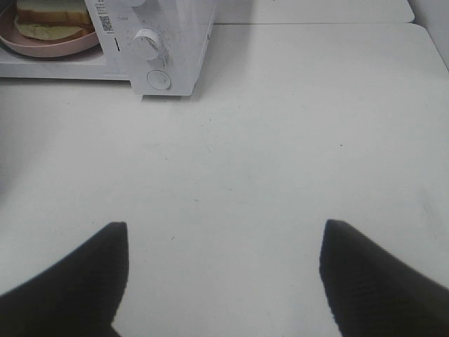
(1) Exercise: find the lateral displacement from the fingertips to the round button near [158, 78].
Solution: 8.9 cm left.
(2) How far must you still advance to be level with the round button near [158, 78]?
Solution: 42.6 cm.
